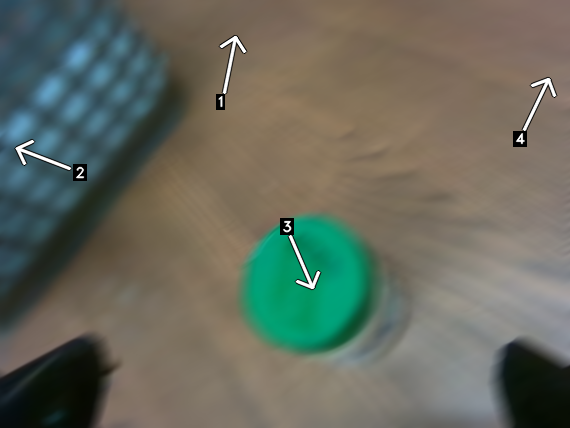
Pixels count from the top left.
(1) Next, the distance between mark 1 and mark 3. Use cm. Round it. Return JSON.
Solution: {"answer_cm": 35}
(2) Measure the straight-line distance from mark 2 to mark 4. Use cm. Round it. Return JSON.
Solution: {"answer_cm": 39}
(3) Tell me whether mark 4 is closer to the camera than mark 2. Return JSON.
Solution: {"answer": true}
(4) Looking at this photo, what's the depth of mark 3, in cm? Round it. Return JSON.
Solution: {"answer_cm": 19}
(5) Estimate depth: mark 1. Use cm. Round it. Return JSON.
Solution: {"answer_cm": 45}
